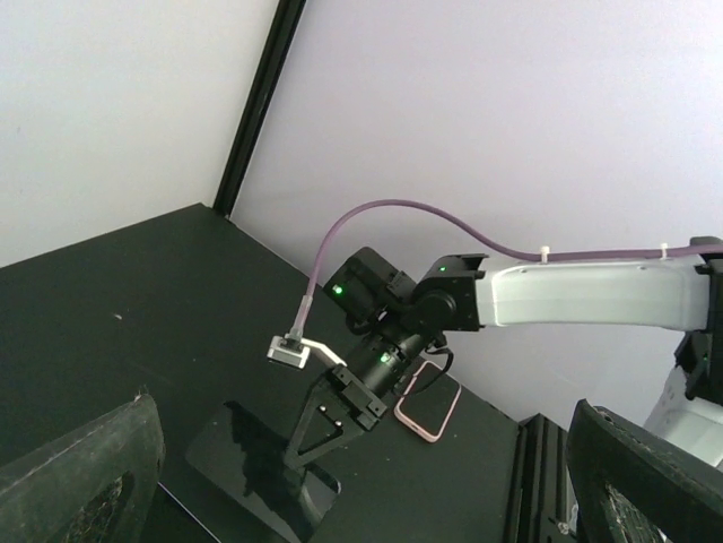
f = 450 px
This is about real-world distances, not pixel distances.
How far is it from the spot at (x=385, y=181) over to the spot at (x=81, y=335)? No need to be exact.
Roughly 495 mm.

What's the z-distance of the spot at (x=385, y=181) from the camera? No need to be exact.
Roughly 755 mm.

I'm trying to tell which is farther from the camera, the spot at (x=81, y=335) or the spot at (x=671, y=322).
The spot at (x=81, y=335).

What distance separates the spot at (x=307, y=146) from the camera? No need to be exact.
Roughly 787 mm.

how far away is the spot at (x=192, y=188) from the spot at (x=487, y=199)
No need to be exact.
Roughly 507 mm.

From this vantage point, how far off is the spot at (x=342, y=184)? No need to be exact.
Roughly 789 mm.

